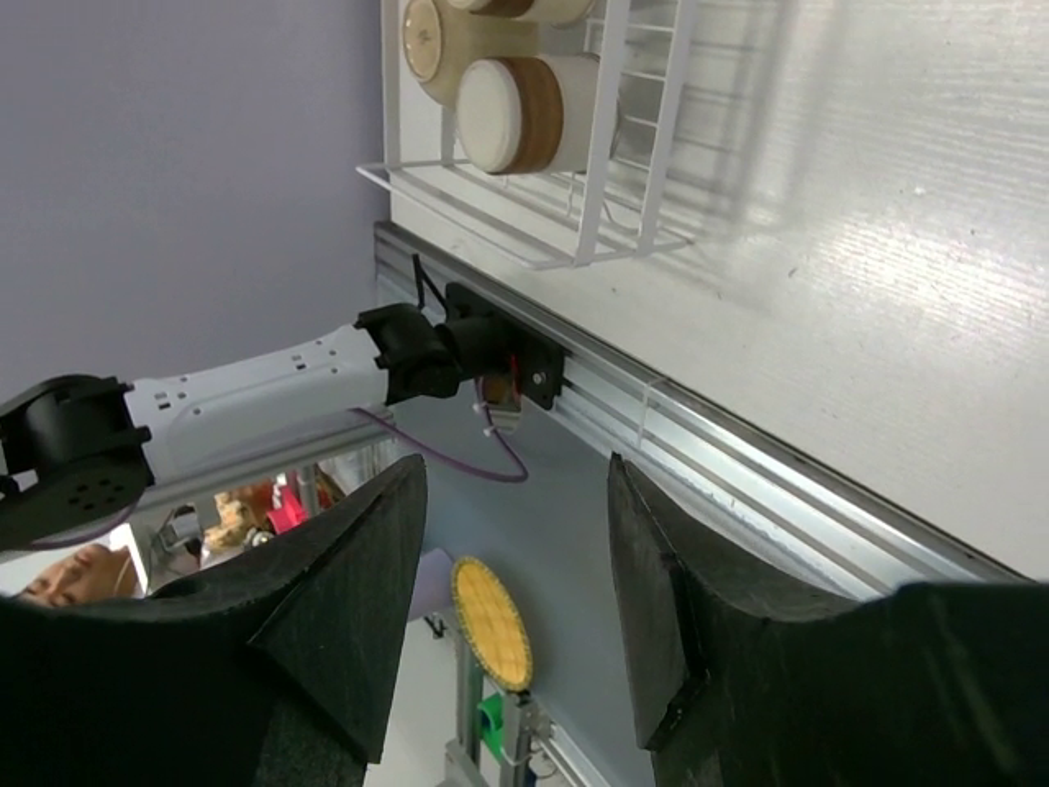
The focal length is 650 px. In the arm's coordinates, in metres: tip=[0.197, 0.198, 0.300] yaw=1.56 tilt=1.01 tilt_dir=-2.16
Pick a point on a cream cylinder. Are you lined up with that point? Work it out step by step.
Cream cylinder: pixel (526, 107)
Going straight down, the gripper lands at: (1013, 291)
Gap right in the picture ~ -0.226 m
Gap up in the picture ~ 0.085 m
Picture right, in the arm's axes = (cos(yaw), sin(yaw)) = (cos(1.56), sin(1.56)) = (0.011, 1.000)
Picture up, in the arm's axes = (-sin(yaw), cos(yaw)) = (-1.000, 0.011)
Move = gap right * picture right + gap up * picture up = -0.226 * (0.011, 1.000) + 0.085 * (-1.000, 0.011) = (-0.087, -0.225) m
Goal = tip + move = (0.197, 0.198) + (-0.087, -0.225) = (0.110, -0.027) m
Distance to move = sqrt((-0.087)**2 + (-0.225)**2) = 0.241 m
Lined up (within 0.02 m)? 0.241 >= 0.02, so no
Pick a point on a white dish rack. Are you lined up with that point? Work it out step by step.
White dish rack: pixel (628, 181)
Going straight down, the gripper lands at: (1013, 291)
Gap right in the picture ~ -0.261 m
Gap up in the picture ~ 0.035 m
Picture right, in the arm's axes = (cos(yaw), sin(yaw)) = (cos(1.56), sin(1.56)) = (0.011, 1.000)
Picture up, in the arm's axes = (-sin(yaw), cos(yaw)) = (-1.000, 0.011)
Move = gap right * picture right + gap up * picture up = -0.261 * (0.011, 1.000) + 0.035 * (-1.000, 0.011) = (-0.038, -0.261) m
Goal = tip + move = (0.197, 0.198) + (-0.038, -0.261) = (0.159, -0.063) m
Distance to move = sqrt((-0.038)**2 + (-0.261)**2) = 0.264 m
Lined up (within 0.02 m)? 0.264 >= 0.02, so no
